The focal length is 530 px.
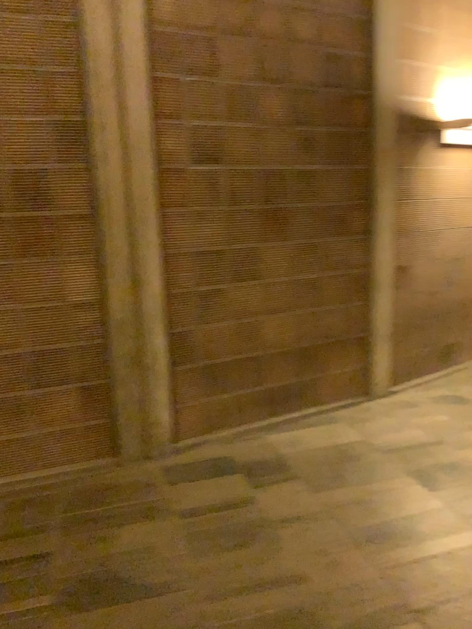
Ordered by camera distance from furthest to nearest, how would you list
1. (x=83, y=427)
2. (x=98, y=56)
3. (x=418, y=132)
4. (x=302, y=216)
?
(x=418, y=132)
(x=302, y=216)
(x=83, y=427)
(x=98, y=56)

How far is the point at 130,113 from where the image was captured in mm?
2975

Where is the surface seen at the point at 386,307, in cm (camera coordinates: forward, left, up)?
(412, -117, 4)

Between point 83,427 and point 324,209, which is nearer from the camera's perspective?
point 83,427

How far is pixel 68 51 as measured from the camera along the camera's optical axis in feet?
9.23

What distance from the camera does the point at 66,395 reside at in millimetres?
3125

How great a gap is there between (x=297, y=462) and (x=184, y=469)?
2.29 ft

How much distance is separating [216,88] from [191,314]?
1.40 m

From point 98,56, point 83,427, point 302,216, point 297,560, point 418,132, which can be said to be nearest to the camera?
point 297,560

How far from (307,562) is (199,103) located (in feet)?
8.43

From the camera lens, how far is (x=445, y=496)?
2787mm

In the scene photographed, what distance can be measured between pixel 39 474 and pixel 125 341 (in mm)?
940

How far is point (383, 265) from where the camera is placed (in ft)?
13.2

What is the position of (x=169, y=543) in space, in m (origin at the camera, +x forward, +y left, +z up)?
(2.50, 0.32, -1.10)

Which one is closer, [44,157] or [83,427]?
[44,157]

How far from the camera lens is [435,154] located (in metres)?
4.23

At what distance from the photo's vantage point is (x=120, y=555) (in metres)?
2.43

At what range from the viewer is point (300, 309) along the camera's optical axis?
12.3ft

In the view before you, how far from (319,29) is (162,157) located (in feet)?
4.65

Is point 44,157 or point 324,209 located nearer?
point 44,157

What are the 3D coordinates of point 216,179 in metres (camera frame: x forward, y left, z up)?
(3.30, 0.13, 0.84)

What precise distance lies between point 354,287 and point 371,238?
39cm

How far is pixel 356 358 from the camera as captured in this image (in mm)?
4102
